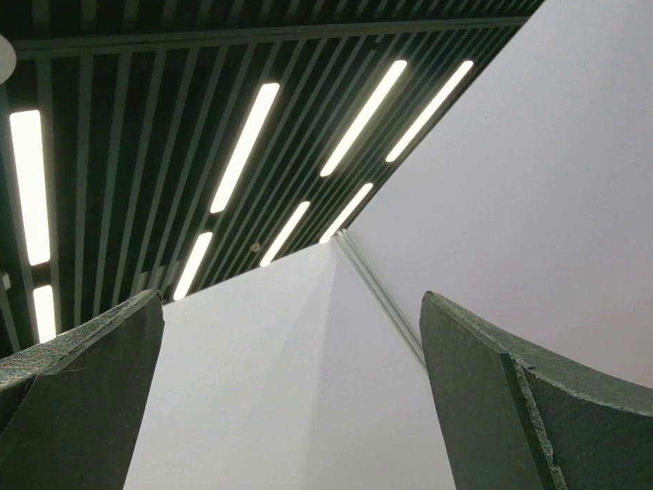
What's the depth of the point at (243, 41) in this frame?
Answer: It's roughly 1.977 m from the lens.
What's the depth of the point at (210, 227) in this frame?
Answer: It's roughly 3.373 m from the lens.
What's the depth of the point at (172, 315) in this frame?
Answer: It's roughly 1.049 m from the lens.
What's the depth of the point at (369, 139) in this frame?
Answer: It's roughly 3.589 m from the lens.
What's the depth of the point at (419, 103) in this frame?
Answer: It's roughly 3.567 m from the lens.
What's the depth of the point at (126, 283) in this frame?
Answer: It's roughly 3.372 m from the lens.
